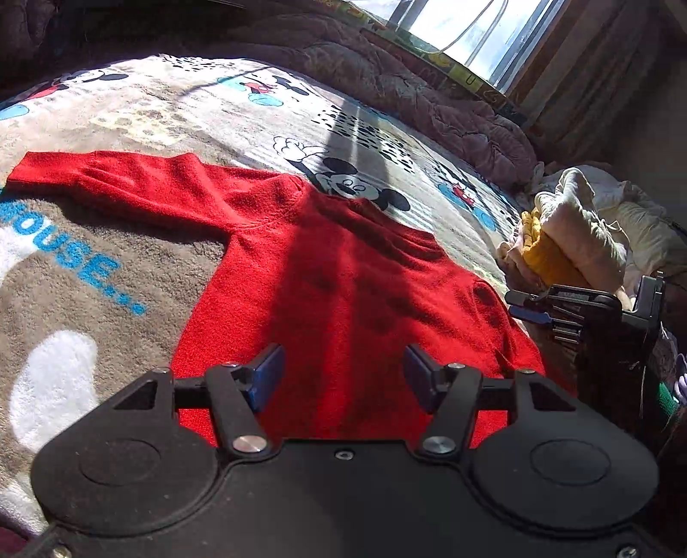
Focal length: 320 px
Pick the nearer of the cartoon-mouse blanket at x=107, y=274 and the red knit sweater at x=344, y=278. cartoon-mouse blanket
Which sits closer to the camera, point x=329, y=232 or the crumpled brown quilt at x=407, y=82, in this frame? point x=329, y=232
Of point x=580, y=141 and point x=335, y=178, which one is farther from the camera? point x=580, y=141
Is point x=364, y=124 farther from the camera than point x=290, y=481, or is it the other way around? point x=364, y=124
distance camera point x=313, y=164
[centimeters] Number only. 47.9
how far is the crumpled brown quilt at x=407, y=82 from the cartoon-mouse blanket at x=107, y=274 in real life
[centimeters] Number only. 152.1
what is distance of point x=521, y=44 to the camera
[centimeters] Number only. 123.7
